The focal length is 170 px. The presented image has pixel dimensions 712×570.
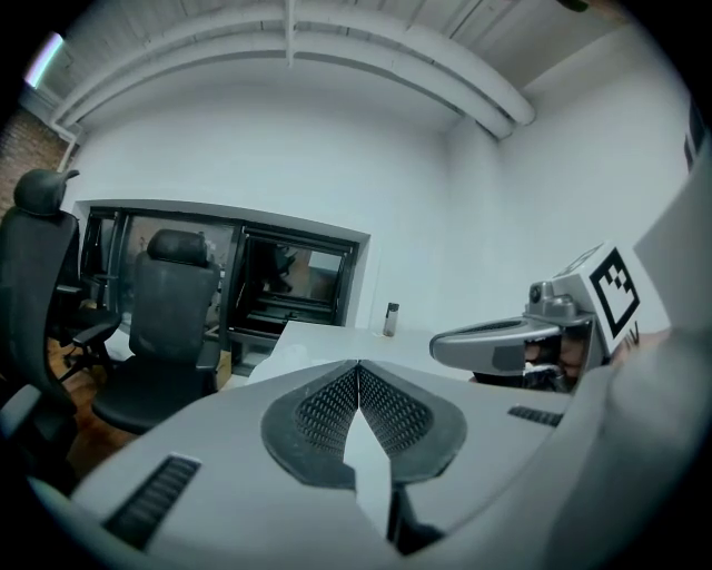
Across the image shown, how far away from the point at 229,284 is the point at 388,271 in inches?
45.82

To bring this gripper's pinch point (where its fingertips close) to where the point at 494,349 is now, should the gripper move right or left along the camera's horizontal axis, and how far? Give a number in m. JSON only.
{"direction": "right", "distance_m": 0.092}

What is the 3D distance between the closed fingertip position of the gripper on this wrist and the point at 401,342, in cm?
83.7

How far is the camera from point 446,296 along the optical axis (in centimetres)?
112.0

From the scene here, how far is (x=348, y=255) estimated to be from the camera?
131.2 centimetres

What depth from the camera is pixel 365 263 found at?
1.075 metres

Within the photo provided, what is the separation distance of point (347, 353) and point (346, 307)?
2.262ft

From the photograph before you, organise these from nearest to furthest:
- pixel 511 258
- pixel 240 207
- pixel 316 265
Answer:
pixel 511 258, pixel 240 207, pixel 316 265

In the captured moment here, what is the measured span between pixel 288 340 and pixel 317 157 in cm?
113.0

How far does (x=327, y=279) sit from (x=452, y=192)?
143.3 cm

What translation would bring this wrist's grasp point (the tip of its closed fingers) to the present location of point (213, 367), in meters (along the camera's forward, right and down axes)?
(0.350, -0.534, 0.260)

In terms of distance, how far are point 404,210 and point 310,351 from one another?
3.507 feet

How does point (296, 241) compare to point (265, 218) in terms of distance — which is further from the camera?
point (296, 241)

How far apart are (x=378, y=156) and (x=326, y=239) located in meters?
0.754

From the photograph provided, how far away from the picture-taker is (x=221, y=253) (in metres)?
1.137

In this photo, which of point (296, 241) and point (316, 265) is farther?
point (316, 265)

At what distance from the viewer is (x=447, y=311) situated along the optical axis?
1.082 meters

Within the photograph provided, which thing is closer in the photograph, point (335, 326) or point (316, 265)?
point (335, 326)

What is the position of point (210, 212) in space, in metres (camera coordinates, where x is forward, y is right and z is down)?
(0.943, -1.069, -0.511)

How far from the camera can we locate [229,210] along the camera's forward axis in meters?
0.909

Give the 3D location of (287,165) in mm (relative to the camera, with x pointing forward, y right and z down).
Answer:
(917, -453, -759)

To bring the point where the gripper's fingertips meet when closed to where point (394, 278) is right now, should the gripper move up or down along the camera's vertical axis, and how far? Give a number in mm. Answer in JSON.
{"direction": "up", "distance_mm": 75}

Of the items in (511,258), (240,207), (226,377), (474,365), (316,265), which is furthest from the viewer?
(316,265)

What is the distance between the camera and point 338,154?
1005 millimetres

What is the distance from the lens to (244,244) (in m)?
1.119

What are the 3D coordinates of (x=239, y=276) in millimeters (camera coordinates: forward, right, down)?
(1179, -936, -43)

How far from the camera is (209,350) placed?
1.798 feet
